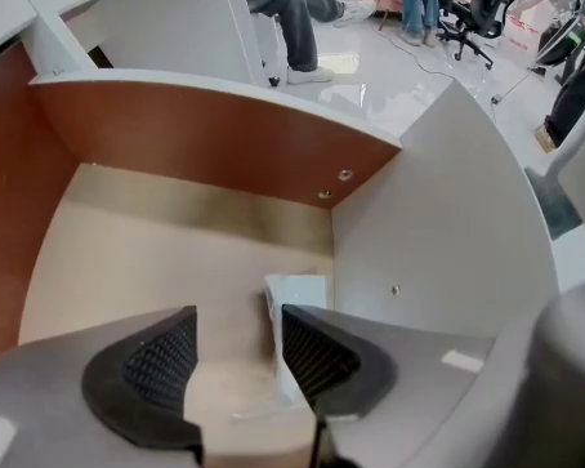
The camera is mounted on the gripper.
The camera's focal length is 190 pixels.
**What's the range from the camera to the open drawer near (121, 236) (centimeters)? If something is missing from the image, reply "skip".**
I'd estimate 11.9 cm.

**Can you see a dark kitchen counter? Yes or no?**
No

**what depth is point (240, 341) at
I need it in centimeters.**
The camera is 14.0 cm from point (240, 341).

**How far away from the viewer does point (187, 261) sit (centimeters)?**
Its depth is about 13.8 cm.

